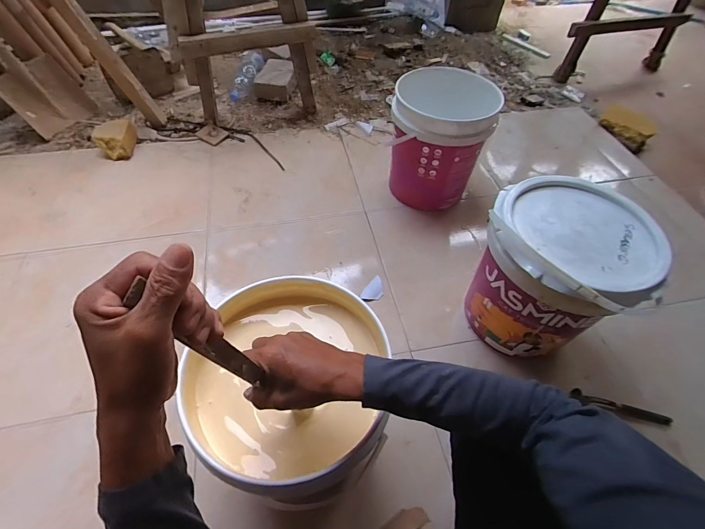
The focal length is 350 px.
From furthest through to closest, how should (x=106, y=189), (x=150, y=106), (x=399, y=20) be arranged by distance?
(x=399, y=20) > (x=150, y=106) > (x=106, y=189)

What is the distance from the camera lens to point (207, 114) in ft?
4.498

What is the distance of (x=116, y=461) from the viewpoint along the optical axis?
250 mm

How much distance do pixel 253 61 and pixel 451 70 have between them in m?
0.949

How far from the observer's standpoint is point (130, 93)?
1.288m

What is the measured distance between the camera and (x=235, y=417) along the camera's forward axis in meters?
0.514

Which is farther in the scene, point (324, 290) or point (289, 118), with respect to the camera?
point (289, 118)

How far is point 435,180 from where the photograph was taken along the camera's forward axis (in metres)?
1.047

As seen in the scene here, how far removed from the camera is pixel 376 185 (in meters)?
1.207

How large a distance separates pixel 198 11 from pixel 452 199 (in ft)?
3.388

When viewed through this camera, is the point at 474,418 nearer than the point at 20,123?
Yes

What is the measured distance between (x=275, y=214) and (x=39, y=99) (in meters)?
0.994

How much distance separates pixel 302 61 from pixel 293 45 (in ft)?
0.194

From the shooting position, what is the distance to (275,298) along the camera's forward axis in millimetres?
591

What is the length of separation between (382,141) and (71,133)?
1.179 m

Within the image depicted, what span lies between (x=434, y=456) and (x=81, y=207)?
1.230 metres

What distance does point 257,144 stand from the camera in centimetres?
133.7

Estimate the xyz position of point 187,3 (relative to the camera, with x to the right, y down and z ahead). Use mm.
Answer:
(-524, -830, 1124)

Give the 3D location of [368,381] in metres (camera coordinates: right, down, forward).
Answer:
(0.017, 0.124, 0.375)

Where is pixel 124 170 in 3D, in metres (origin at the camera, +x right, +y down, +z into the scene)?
(-0.782, -0.324, 1.217)

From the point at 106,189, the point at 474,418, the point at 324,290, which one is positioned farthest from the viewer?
the point at 106,189

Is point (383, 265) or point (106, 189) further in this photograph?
point (106, 189)

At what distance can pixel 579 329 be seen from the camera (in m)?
0.712
